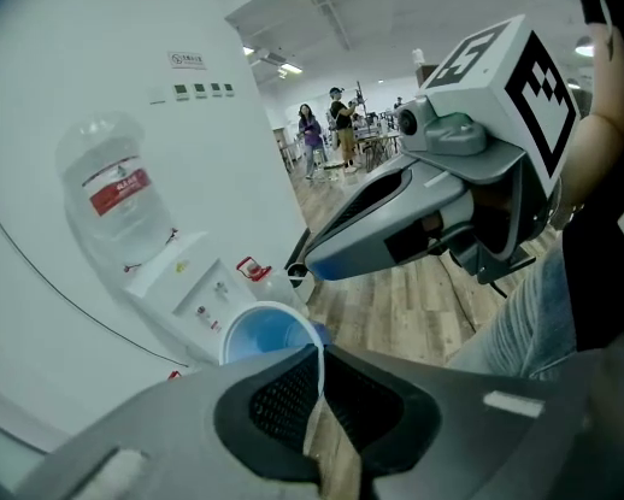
Q1. The spot at (339, 111) or the spot at (284, 192), farther from camera?
A1. My answer is the spot at (339, 111).

Q2. how far the spot at (433, 272) from the spot at (216, 229)
Answer in meters.
A2. About 1.41 m.

Q3. From where the camera sits, does the spot at (298, 157) lie nearer than the spot at (433, 272)?
A3. Nope

Q4. distance from camera to the spot at (260, 253) (meters)?
A4. I'd say 1.25 m.

